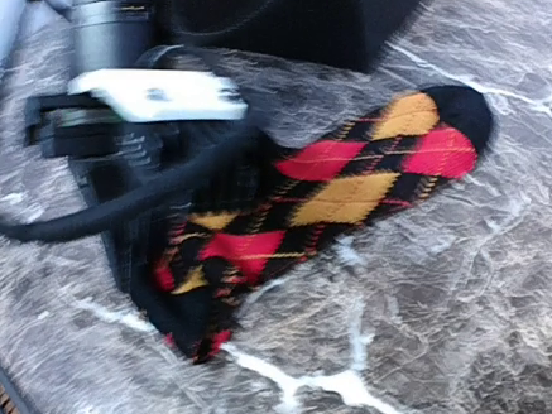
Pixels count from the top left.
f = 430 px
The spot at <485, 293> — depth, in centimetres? 18.2
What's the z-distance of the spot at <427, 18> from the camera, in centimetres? 34.2
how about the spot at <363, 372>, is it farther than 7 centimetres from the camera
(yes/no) yes
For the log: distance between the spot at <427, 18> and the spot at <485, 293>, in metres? 0.264
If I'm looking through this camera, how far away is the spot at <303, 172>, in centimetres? 24.2
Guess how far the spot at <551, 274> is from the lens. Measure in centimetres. 17.8
